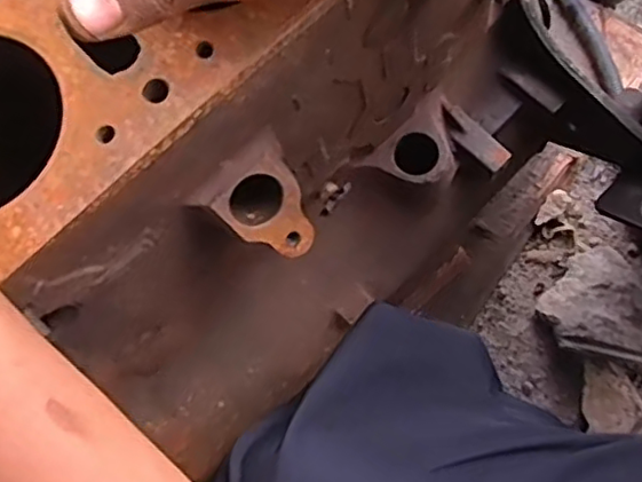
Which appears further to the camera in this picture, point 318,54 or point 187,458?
point 187,458

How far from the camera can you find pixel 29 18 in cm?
28.7

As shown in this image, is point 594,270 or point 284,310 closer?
point 284,310

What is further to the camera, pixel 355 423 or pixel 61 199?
pixel 355 423

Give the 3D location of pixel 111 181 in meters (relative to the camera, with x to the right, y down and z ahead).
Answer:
(-0.079, -0.024, 0.272)

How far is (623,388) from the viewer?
0.68m

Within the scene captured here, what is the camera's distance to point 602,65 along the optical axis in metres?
0.74

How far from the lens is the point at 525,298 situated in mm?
729

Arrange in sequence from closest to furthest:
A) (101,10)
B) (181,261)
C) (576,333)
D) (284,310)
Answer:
(101,10), (181,261), (284,310), (576,333)

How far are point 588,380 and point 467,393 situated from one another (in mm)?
378

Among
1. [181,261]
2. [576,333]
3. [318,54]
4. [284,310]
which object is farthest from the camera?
[576,333]

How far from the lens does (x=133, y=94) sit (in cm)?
27.8

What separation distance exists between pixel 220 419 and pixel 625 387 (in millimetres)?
409

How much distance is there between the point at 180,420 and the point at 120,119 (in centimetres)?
29.9

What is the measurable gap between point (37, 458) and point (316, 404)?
0.407ft

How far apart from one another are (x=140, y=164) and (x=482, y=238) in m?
0.52

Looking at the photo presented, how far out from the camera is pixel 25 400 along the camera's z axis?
229mm

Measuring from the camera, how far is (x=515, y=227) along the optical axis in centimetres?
72.6

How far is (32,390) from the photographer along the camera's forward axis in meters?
0.23

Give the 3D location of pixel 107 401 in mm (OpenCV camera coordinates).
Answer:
(-74, 56, 260)

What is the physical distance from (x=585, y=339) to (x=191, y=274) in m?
0.44

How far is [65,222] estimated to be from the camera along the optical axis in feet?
0.89

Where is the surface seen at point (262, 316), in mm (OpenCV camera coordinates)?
(-40, 53, 509)
